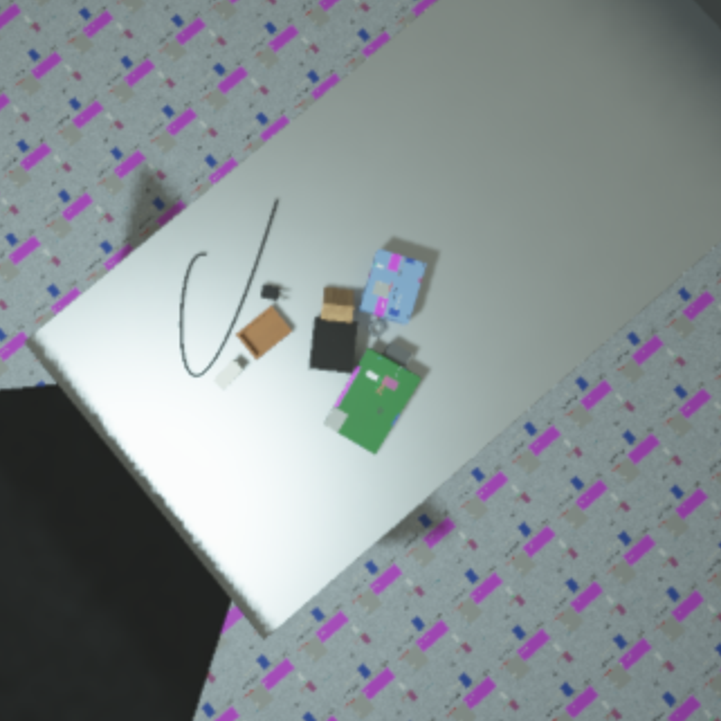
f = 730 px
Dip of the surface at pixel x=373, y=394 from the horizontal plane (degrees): 12 deg
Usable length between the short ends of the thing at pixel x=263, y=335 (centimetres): 6.4 cm
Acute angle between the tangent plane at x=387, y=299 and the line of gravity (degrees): 90 deg
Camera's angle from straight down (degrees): 4 deg
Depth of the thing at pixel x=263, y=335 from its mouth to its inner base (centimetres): 1.3 cm
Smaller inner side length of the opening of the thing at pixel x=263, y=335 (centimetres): 4.4 cm
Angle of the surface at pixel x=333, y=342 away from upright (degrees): 90 deg
